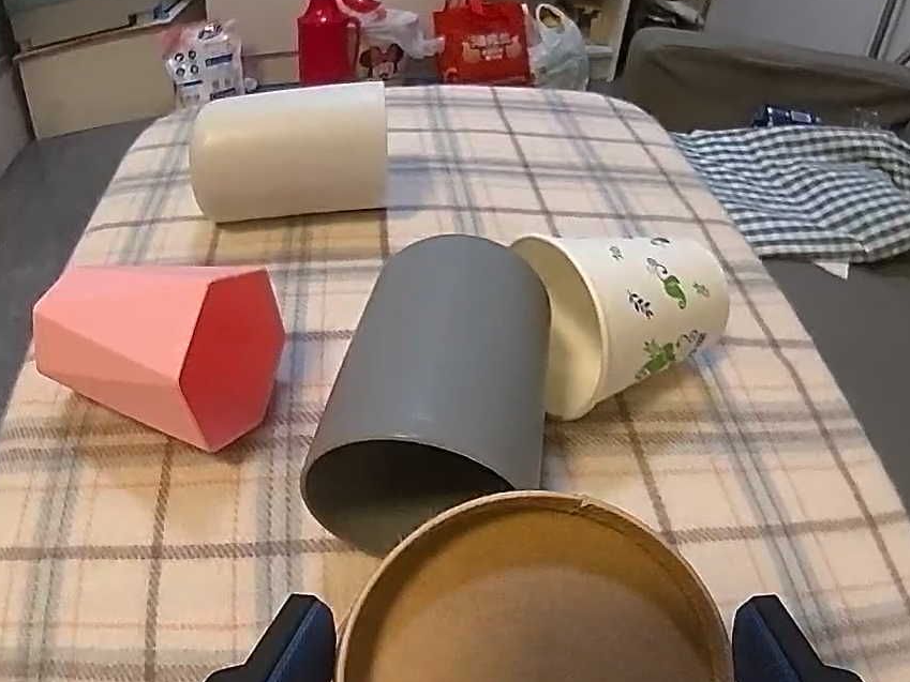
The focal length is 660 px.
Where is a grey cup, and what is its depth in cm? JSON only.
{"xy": [434, 413], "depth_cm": 17.3}
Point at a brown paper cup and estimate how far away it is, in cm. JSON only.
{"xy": [535, 680], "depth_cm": 11.1}
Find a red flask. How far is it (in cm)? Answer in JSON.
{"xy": [327, 32], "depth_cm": 120.8}
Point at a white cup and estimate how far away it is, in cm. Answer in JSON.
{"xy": [637, 307], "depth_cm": 22.9}
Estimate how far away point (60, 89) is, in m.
1.27
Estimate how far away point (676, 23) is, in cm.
177.5
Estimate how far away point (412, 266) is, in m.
0.21
